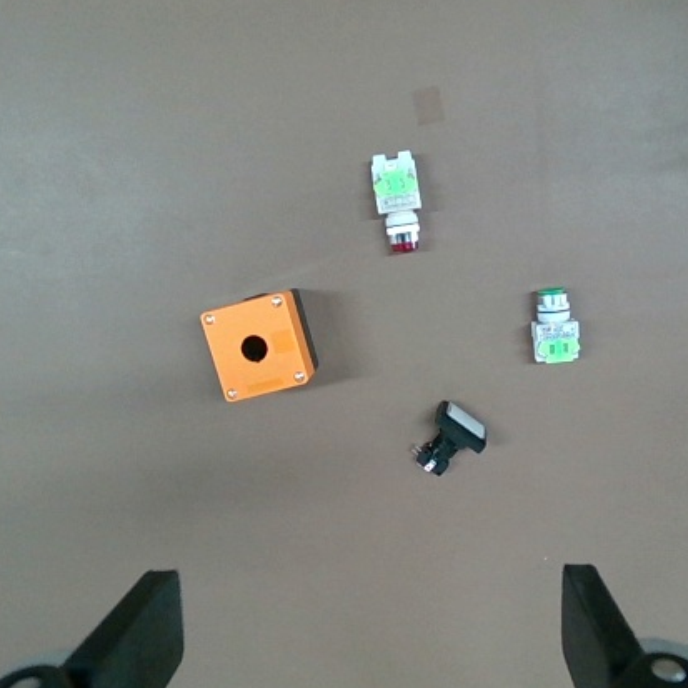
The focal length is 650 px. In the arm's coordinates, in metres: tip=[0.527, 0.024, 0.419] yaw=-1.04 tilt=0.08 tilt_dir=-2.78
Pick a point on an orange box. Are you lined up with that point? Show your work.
Orange box: pixel (257, 339)
Going straight down, the gripper lands at: (411, 329)
Offset right in the image ≈ -0.126 m
Offset up in the image ≈ 0.002 m
Image right, in the arm's axes = (cos(yaw), sin(yaw)) = (cos(-1.04), sin(-1.04)) = (0.506, -0.862)
Image up, in the arm's axes = (-sin(yaw), cos(yaw)) = (0.862, 0.506)
Move = offset right × image right + offset up × image up = -0.126 × (0.506, -0.862) + 0.002 × (0.862, 0.506) = (-0.062, 0.110) m
New position = tip + move = (0.527, 0.024) + (-0.062, 0.110) = (0.465, 0.134) m
Length of the move = √((-0.062)² + 0.110²) = 0.126 m
Lined up (within 0.02 m)? 0.126 ≥ 0.02, so no
